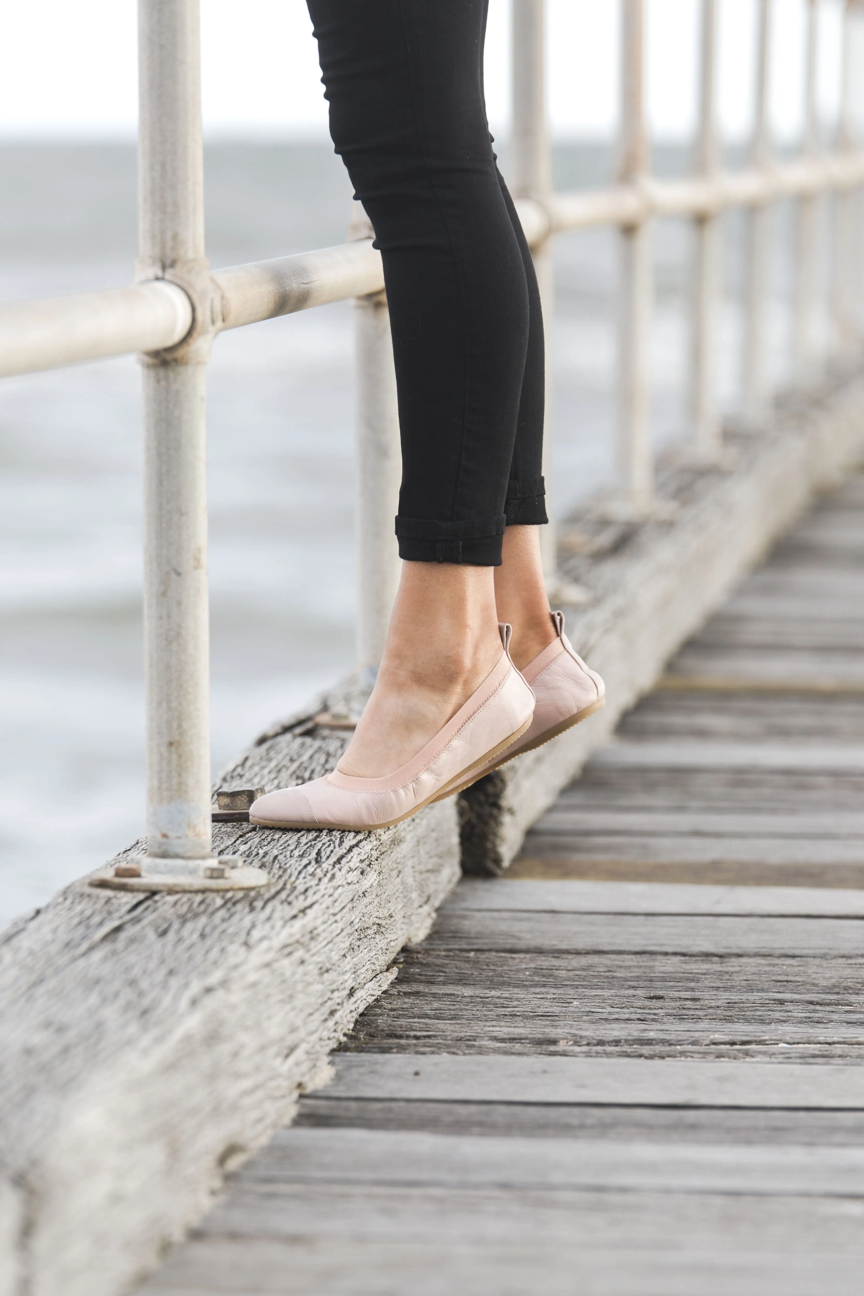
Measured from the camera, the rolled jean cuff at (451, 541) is two hundred six centimetres away.
